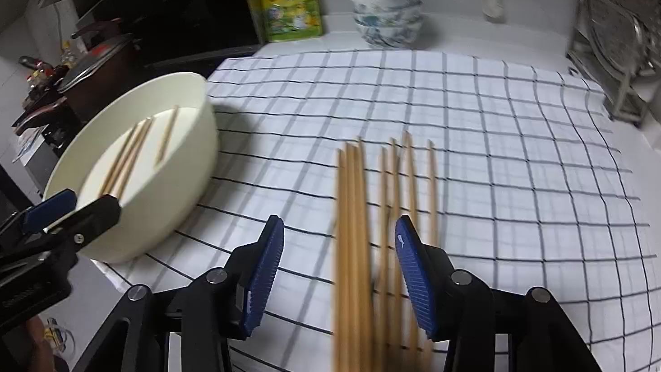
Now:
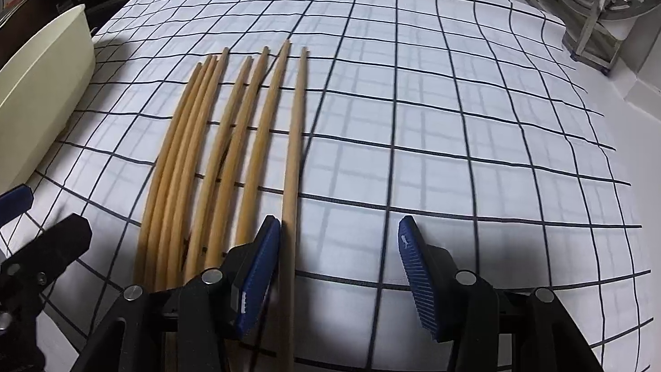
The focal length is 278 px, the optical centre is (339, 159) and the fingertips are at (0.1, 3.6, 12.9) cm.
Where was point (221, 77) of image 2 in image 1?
[364, 164]
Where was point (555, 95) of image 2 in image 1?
[596, 162]
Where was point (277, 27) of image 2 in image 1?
[393, 116]
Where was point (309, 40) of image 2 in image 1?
[422, 132]
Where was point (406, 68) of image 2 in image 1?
[494, 155]
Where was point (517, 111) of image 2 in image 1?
[568, 182]
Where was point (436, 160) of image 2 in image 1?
[520, 225]
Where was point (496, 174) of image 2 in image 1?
[554, 231]
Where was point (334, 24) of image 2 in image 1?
[436, 114]
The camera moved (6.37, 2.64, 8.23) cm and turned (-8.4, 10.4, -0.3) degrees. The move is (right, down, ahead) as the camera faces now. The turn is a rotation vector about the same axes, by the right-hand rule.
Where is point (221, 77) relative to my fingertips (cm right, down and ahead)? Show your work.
In image 1: (364, 164)
Lens distortion: too large to triangulate
Estimated depth ≈ 19.2 cm
Right of the camera ≈ -9.0 cm
Down from the camera ≈ -6.3 cm
From the fingertips = (right, down, depth) − fingertips = (-9.0, -6.3, 19.2) − (0.1, 3.6, 12.9) = (-9.1, -9.9, 6.3) cm
Would the fingertips close on that exact spot? no
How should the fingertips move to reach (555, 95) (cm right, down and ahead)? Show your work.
In image 1: (596, 162)
Lens distortion: too large to triangulate
Estimated depth ≈ 18.7 cm
Right of the camera ≈ 19.3 cm
Down from the camera ≈ -5.7 cm
From the fingertips = (right, down, depth) − fingertips = (19.3, -5.7, 18.7) − (0.1, 3.6, 12.9) = (19.2, -9.3, 5.8) cm
Would the fingertips close on that exact spot? no
